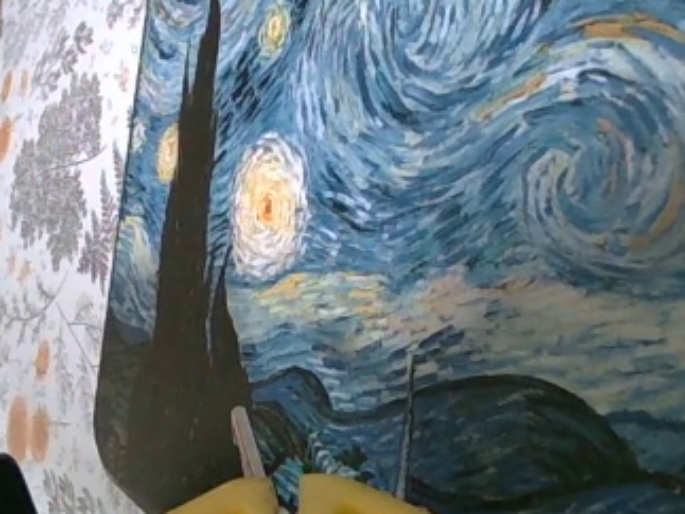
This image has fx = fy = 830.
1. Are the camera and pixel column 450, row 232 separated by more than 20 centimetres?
no
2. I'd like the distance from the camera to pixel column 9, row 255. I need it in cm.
50.7
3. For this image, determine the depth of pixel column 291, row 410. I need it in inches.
4.9
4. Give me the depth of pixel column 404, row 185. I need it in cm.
10.9
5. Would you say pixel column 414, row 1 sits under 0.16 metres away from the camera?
yes
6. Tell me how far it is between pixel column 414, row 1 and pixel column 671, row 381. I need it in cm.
5.8
